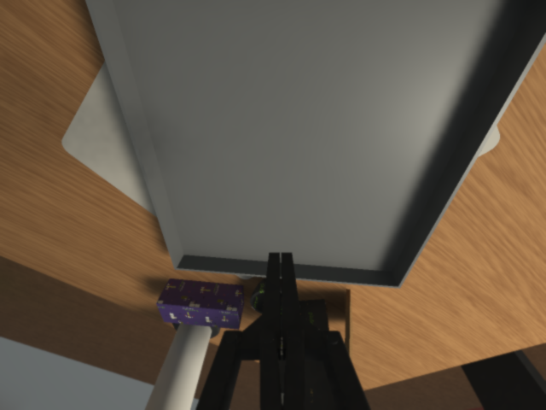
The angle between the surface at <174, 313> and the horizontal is 0 deg.
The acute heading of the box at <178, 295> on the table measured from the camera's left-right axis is 3 deg.
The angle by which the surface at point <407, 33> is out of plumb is 90 deg.
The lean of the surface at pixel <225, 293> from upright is 0 deg.
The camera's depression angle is 55 deg.
